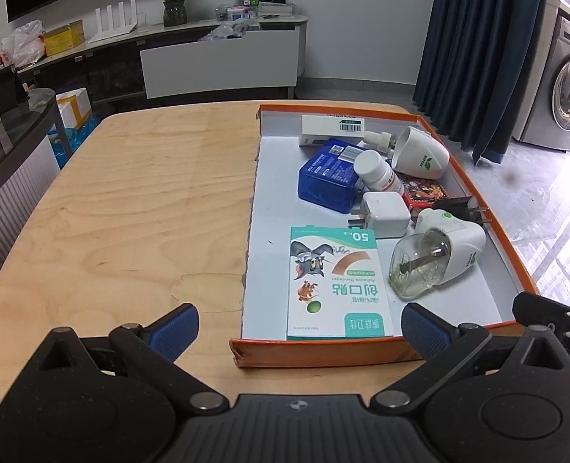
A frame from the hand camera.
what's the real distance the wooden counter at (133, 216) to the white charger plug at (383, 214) 25.3 centimetres
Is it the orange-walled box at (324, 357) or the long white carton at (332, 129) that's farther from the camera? the long white carton
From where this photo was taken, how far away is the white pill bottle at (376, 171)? 28.4 centimetres
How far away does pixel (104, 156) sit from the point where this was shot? 40.5 centimetres
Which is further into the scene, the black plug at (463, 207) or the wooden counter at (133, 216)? the wooden counter
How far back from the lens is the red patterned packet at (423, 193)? 31.2 centimetres
